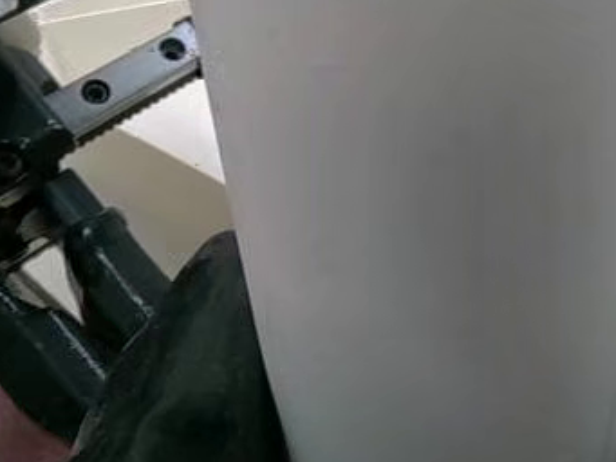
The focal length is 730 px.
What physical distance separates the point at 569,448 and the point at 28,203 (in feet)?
0.367

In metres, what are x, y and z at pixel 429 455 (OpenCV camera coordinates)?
(0.010, 0.019, 0.063)

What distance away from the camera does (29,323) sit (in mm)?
134

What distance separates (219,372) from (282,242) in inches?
0.52

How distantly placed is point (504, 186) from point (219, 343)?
29 millimetres

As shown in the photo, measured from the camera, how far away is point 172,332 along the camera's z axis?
66mm

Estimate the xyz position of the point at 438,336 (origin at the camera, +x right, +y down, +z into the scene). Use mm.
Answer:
(10, 8, 56)

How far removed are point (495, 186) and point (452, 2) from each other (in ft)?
0.045

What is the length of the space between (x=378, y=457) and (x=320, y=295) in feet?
0.056

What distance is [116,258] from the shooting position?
0.140m

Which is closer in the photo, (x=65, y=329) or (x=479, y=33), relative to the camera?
(x=479, y=33)

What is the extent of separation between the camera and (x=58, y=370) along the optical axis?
0.435 ft

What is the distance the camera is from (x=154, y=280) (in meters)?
0.143

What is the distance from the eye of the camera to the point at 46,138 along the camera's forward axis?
0.131 m

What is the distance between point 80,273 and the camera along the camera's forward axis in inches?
5.59

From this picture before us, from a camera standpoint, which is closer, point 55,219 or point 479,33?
point 479,33

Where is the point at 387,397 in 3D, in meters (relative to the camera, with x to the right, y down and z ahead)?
(0.007, 0.014, 0.060)

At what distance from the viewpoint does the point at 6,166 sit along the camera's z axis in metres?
0.129

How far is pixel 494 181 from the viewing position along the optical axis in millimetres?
52
